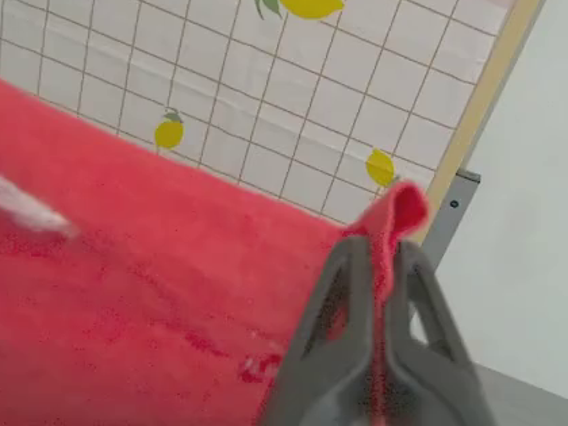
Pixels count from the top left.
<question>depth from camera for pixel (x=410, y=0)
(A) 31.4 cm
(B) 61.9 cm</question>
<answer>B</answer>
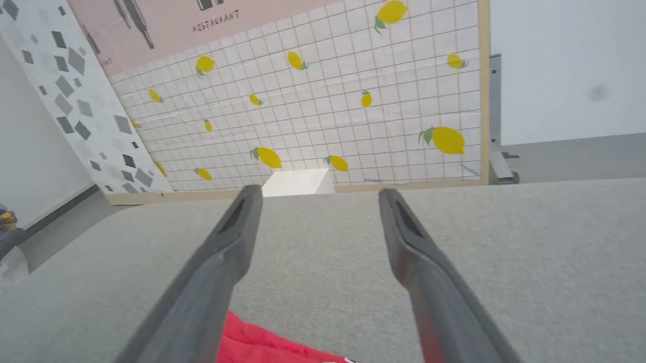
<question>depth from camera for the garment at (x=286, y=361)
(A) 45.9 cm
(B) 11.0 cm
(C) 22.5 cm</question>
<answer>C</answer>
